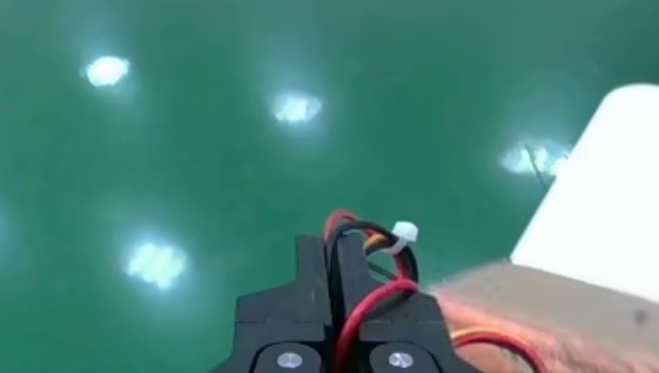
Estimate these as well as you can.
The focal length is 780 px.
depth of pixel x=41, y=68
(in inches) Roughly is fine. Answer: 102 in
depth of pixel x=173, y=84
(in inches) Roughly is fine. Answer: 97 in
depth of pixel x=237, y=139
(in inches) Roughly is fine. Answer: 87 in
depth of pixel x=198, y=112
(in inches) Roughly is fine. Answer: 92 in
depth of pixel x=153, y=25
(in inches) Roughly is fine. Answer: 107 in
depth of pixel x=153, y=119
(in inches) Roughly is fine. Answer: 91 in
